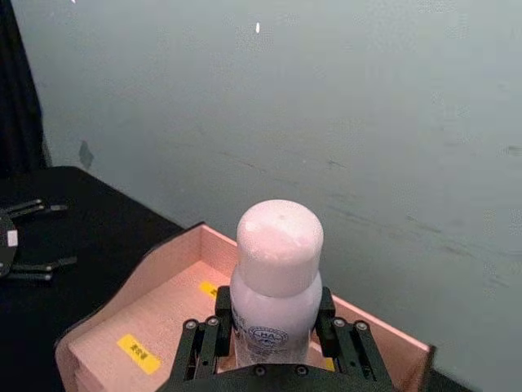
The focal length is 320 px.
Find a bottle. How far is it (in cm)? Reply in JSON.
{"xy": [276, 286], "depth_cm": 11.9}
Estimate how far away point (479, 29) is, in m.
0.276
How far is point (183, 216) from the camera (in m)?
0.622
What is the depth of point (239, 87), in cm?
44.6
